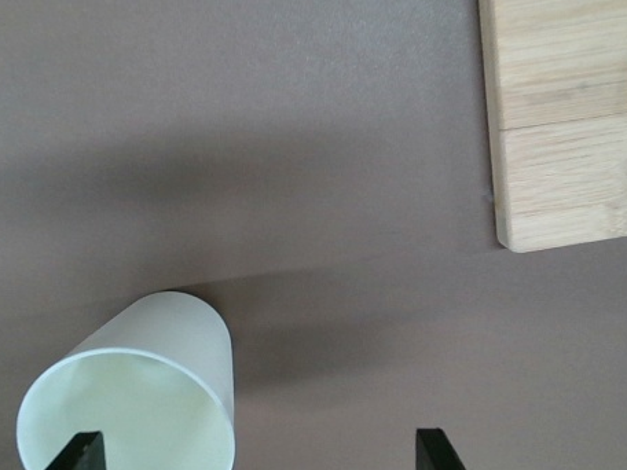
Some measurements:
**My fingers vs the wooden cutting board @ (x=586, y=169): how far apart, left to right?
(a) 137 mm to the right
(b) 137 mm to the left**
(a) 137 mm to the right

**pointing line of jaws within 48 mm of the cup @ (x=149, y=379)
(a) Yes
(b) No**
(b) No

**how far do the fingers have to go forward to get to the wooden cutting board @ (x=586, y=169)
(a) 72 mm
(b) 18 mm
(c) 35 mm
(d) 146 mm**
(a) 72 mm

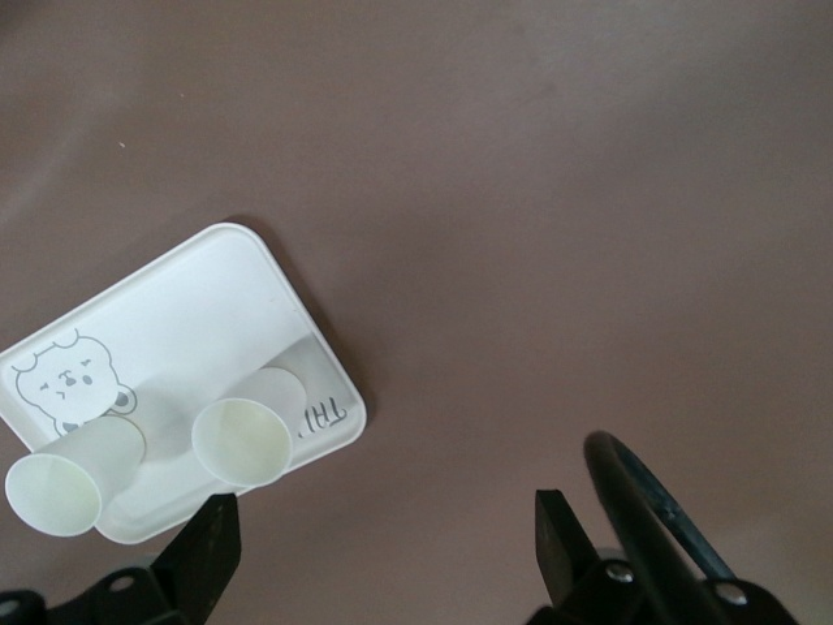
**My fingers vs the tray @ (x=212, y=313): how far apart, left to right?
(a) 164 mm to the right
(b) 164 mm to the left**
(b) 164 mm to the left

**how far do the fingers have to go forward to get to the cup @ (x=61, y=485)
(a) 151 mm
(b) 103 mm
(c) 221 mm**
(c) 221 mm

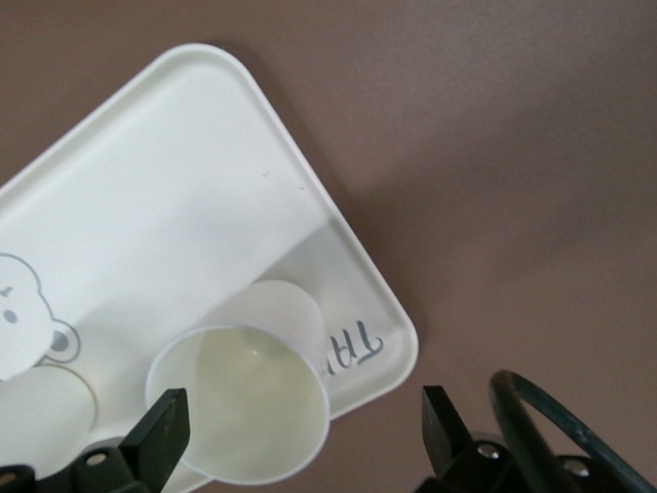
**My fingers vs the cup @ (x=252, y=374): how far apart, left to right?
(a) 34 mm to the right
(b) 34 mm to the left**
(b) 34 mm to the left

**how far do the fingers have to go forward to get to the cup @ (x=252, y=374)
(a) 62 mm
(b) 131 mm**
(a) 62 mm

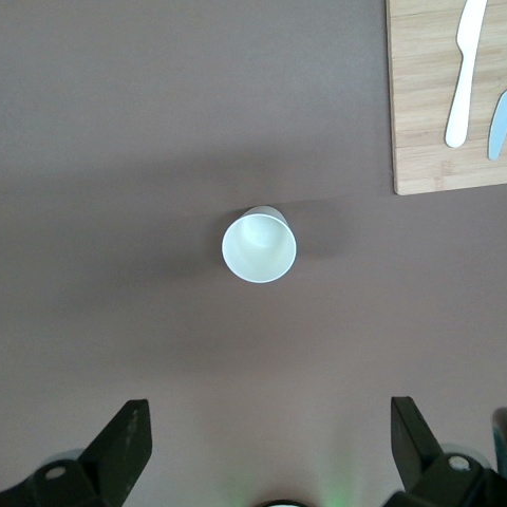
**My fingers vs the cup @ (x=258, y=243): how far apart, left to right?
(a) 33 mm to the left
(b) 33 mm to the right**
(a) 33 mm to the left

**how far do the fingers have to go forward to get to the cup @ (x=258, y=243)
(a) 648 mm
(b) 176 mm
(c) 338 mm
(d) 1241 mm**
(c) 338 mm

